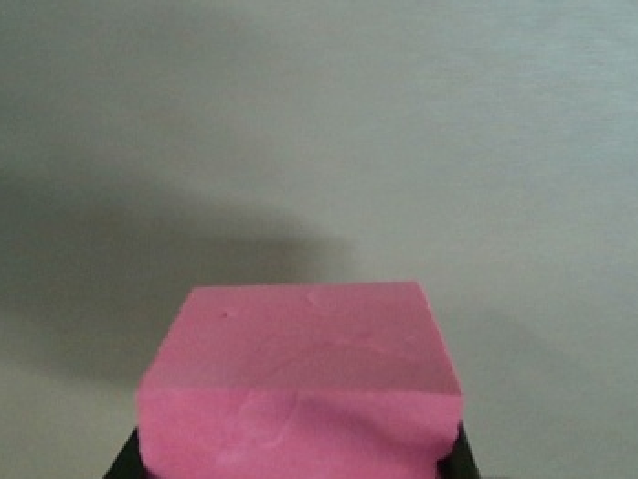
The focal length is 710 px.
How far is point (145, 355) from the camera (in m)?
0.239
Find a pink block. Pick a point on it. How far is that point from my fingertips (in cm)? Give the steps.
Where the fingertips would meet: pixel (301, 436), depth: about 16.4 cm
Pink block: pixel (300, 404), depth: about 12.4 cm
Ahead = object depth - fingertip depth = 12.4 - 16.4 = -4.0 cm
Right of the fingertips: about 0.3 cm
Down from the fingertips: about -2.0 cm
Distance = sqrt(ahead^2 + right^2 + down^2) = sqrt((-4.0)^2 + 0.3^2 + (-2.0)^2) = 4.5 cm
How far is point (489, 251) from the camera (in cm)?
23.5
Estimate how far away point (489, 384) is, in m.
0.245
